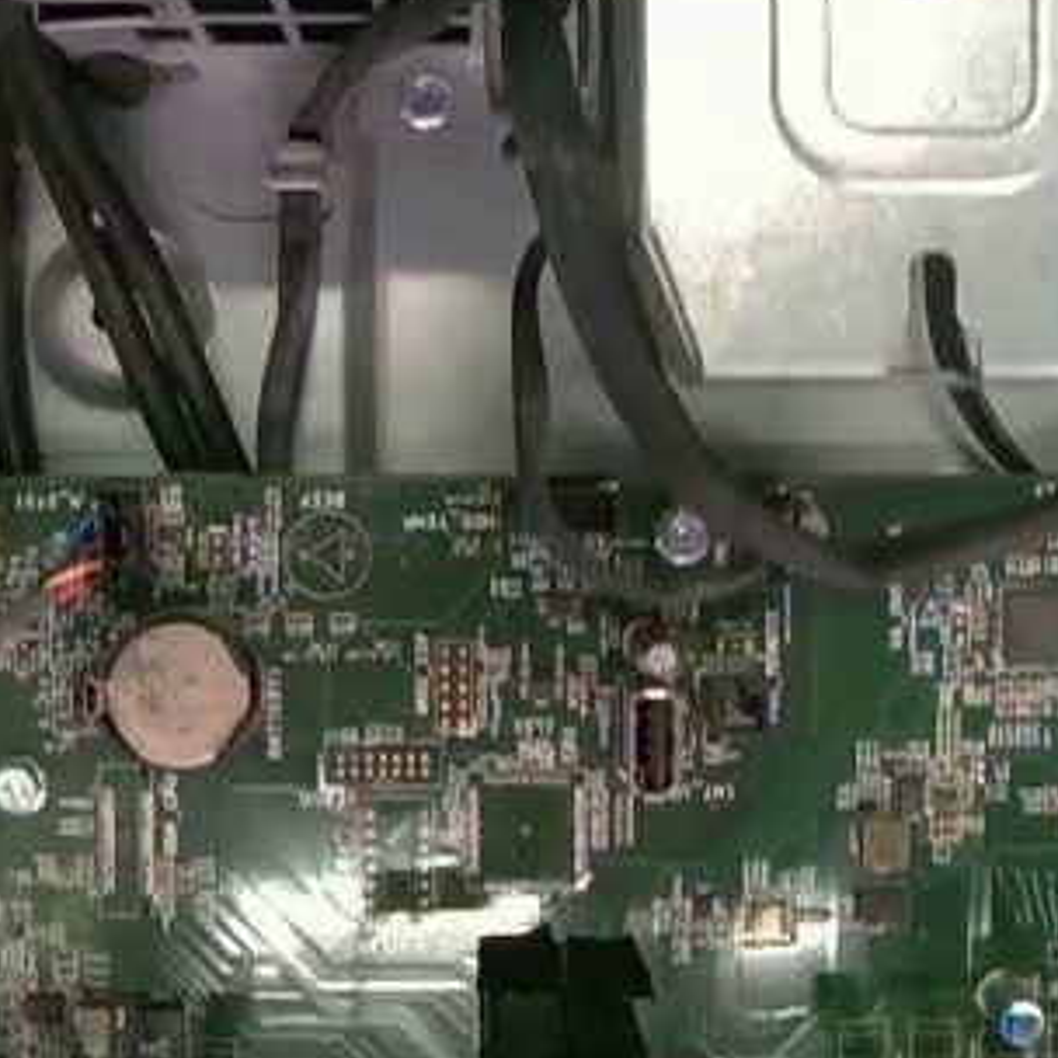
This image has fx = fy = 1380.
Is the round coin battery more than 5.4 cm wide from edge to edge? Write 1 for yes and 0 for no.
Answer: 0
What vertical direction in the picture is the grey metal drive cage from the round coin battery, up or down?
Answer: up
To end up at the grey metal drive cage, should the round coin battery be nudged left or right?
Answer: right
